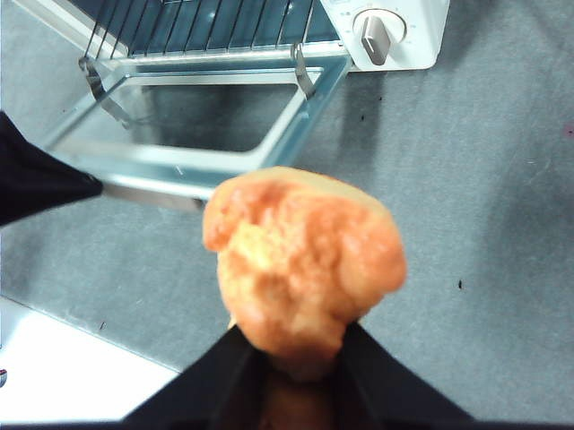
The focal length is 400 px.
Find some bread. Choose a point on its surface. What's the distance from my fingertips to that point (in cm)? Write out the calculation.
Where the fingertips would meet: pixel (297, 310), depth ≈ 12.3 cm
Bread: pixel (303, 259), depth ≈ 8.5 cm
Ahead = object depth − fingertip depth = 8.5 − 12.3 = -3.8 cm
Right of the fingertips ≈ 0.1 cm
Down from the fingertips ≈ -2.0 cm
Straight-line distance = √(ahead² + right² + down²) = √((-3.8)² + 0.1² + (-2.0)²) = 4.3 cm
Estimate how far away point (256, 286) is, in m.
0.08
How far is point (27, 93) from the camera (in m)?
0.61
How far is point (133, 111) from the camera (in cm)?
48.1
